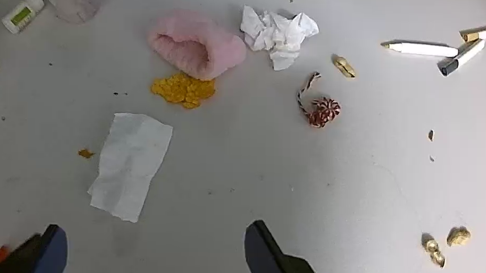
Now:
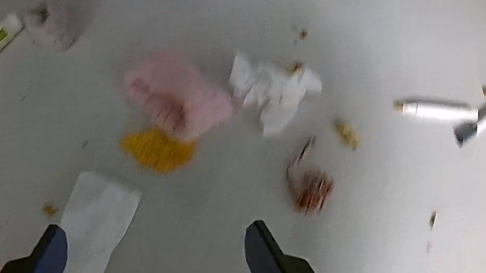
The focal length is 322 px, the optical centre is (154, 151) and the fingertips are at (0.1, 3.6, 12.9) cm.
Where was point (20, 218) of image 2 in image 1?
[58, 166]
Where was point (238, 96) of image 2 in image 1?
[249, 41]
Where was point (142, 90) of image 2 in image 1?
[166, 41]
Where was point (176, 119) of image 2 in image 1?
[198, 61]
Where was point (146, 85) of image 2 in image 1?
[170, 36]
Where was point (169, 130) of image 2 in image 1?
[192, 72]
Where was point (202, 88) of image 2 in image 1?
[219, 33]
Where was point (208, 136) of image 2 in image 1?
[227, 75]
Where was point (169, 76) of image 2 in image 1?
[190, 25]
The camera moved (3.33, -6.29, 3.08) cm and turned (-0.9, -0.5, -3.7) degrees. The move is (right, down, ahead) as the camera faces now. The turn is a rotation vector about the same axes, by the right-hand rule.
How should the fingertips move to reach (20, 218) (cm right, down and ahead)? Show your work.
Same point in image 1: (58, 166)
Lens distortion: too large to triangulate
Depth by eye ≈ 29.4 cm
Right of the camera ≈ -13.2 cm
Down from the camera ≈ 6.6 cm
From the fingertips = (right, down, depth) - fingertips = (-13.2, 6.6, 29.4) - (0.1, 3.6, 12.9) = (-13.3, 3.0, 16.5) cm
Between the fingers? no
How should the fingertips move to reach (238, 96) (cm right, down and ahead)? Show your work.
Same point in image 1: (249, 41)
Lens distortion: too large to triangulate
Depth by eye ≈ 28.5 cm
Right of the camera ≈ 7.7 cm
Down from the camera ≈ -5.0 cm
From the fingertips = (right, down, depth) - fingertips = (7.7, -5.0, 28.5) - (0.1, 3.6, 12.9) = (7.6, -8.6, 15.6) cm
Between the fingers? no
